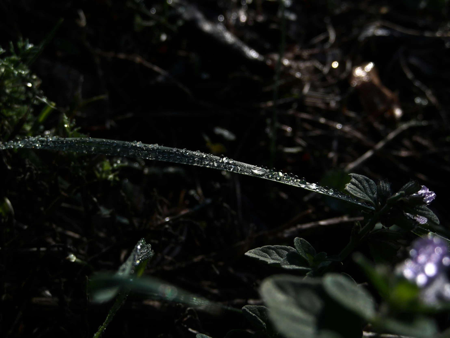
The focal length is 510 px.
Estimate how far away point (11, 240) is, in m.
0.203
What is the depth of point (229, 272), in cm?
23.2
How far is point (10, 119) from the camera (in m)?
0.229
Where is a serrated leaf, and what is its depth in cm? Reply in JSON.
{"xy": [270, 253], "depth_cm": 15.9}
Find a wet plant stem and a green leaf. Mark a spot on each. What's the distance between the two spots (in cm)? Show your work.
Wet plant stem: at (363, 232), depth: about 15.9 cm
Green leaf: at (350, 295), depth: about 10.9 cm
Offset across the image: about 1.8 cm
Depth offset = 15.9 - 10.9 = 5.0 cm
Distance = sqrt(offset across the image^2 + depth offset^2) = sqrt(1.8^2 + 5.0^2) = 5.3 cm
